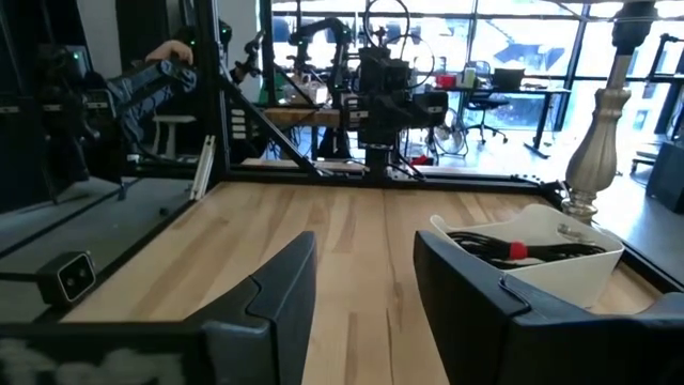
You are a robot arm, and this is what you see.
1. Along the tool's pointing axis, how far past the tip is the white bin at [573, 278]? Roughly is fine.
23 cm
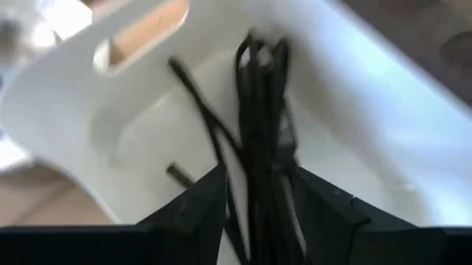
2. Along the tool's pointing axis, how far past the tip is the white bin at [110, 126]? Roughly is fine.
5 cm
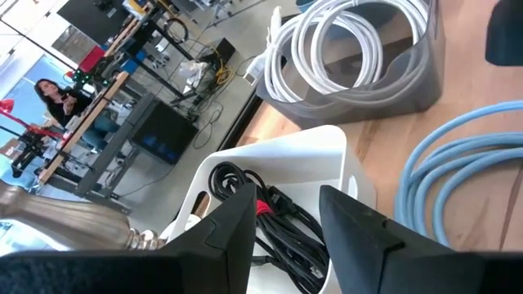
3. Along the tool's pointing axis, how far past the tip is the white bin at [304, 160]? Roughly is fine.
16 cm
